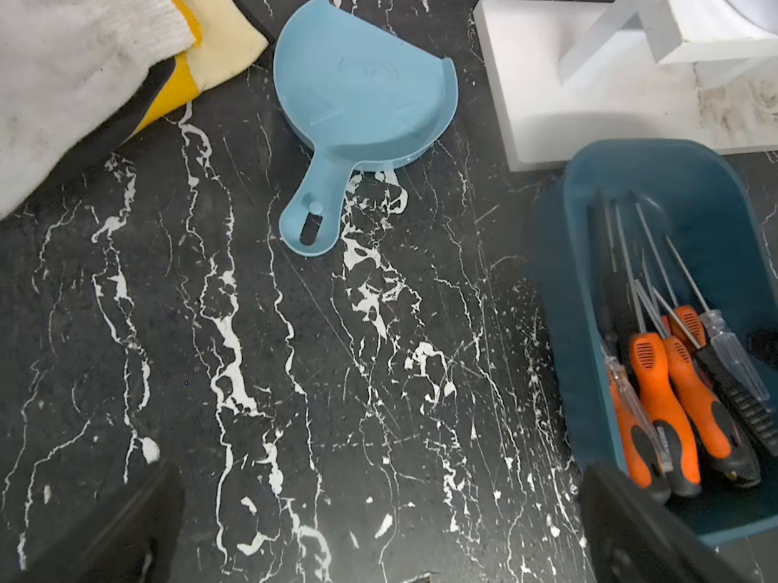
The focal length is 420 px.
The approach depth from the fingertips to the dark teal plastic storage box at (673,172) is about 26.3 centimeters.
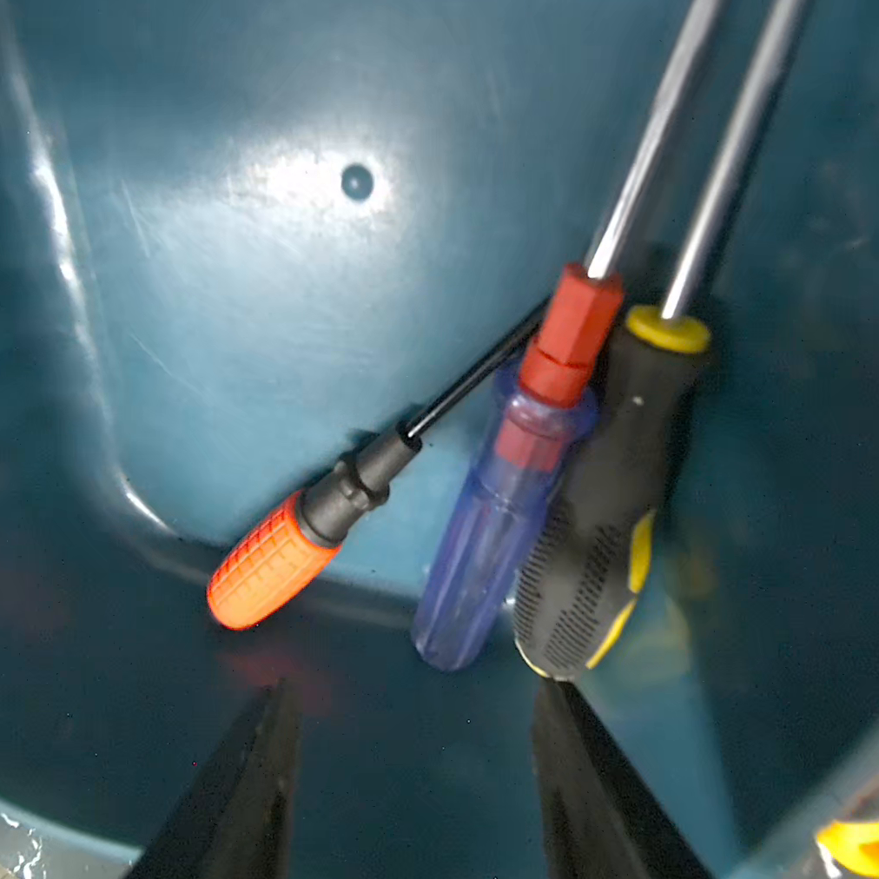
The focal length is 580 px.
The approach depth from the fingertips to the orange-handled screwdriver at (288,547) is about 4.3 centimeters.
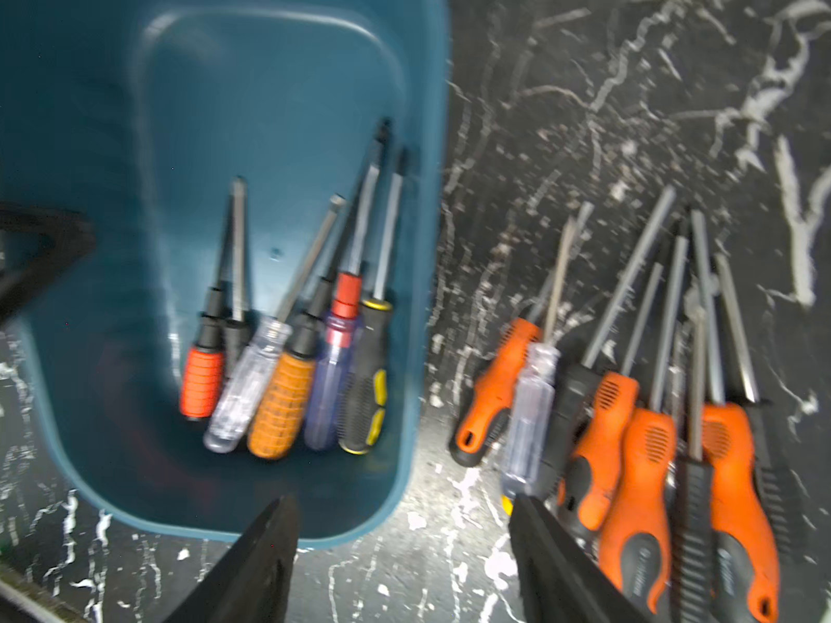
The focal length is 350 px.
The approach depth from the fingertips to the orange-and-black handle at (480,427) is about 8.2 centimeters.
